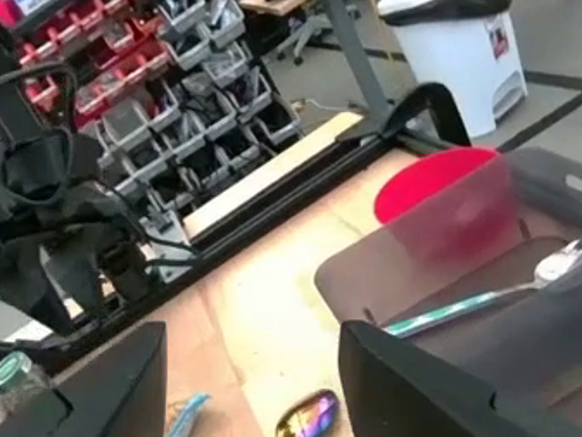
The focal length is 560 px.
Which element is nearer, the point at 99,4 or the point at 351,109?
the point at 99,4

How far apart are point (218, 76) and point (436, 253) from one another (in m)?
1.897

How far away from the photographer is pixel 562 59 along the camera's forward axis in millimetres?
2498

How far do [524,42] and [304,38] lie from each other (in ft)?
6.392

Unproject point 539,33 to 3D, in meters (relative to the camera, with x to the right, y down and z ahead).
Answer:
(1.106, -0.834, 2.785)

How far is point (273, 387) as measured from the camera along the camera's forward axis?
0.486 m

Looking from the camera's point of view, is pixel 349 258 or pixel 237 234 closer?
pixel 349 258

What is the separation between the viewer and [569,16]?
277.6 centimetres

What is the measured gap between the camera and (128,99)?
2.184 metres

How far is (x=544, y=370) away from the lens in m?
0.367

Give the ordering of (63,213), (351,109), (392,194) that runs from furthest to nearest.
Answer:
(351,109)
(392,194)
(63,213)

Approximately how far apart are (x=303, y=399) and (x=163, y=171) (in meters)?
1.949

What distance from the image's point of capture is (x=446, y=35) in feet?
6.851

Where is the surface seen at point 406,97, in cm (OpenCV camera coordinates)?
(13.4, -14.4, 71.0)

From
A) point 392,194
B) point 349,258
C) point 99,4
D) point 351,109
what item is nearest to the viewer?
point 349,258

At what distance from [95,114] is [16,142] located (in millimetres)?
1904

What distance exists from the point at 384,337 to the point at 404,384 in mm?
17

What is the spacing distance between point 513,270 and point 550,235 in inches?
1.63

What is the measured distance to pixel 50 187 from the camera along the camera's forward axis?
15.14 inches

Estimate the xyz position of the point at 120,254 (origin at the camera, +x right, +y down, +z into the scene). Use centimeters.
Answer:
(-20.7, 4.4, 65.0)

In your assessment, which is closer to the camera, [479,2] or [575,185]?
[575,185]

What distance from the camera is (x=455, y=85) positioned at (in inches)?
87.14

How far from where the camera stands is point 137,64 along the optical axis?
7.091 feet
